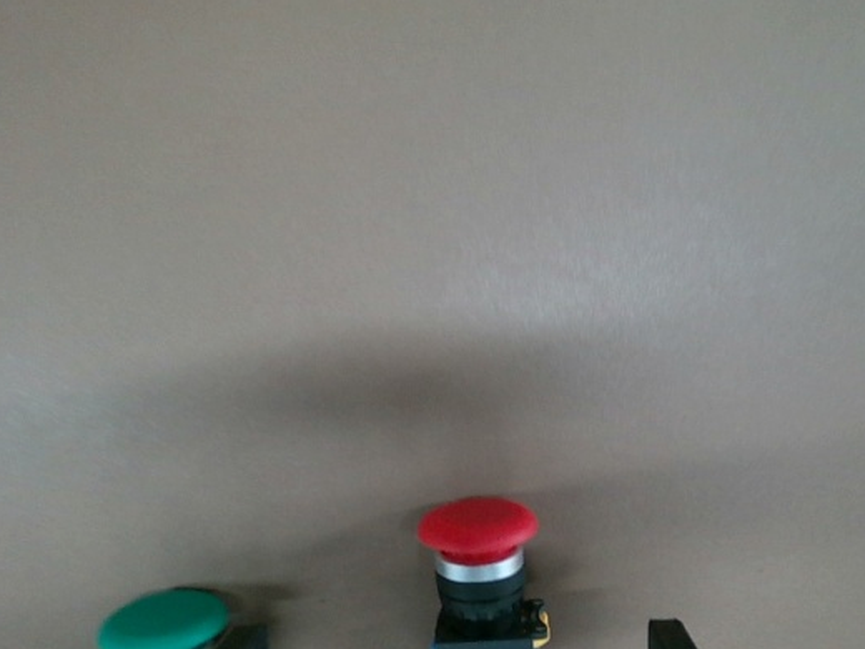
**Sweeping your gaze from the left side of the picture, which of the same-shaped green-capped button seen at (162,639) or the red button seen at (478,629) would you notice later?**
the red button

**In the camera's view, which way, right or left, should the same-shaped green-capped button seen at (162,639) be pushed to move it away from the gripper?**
left

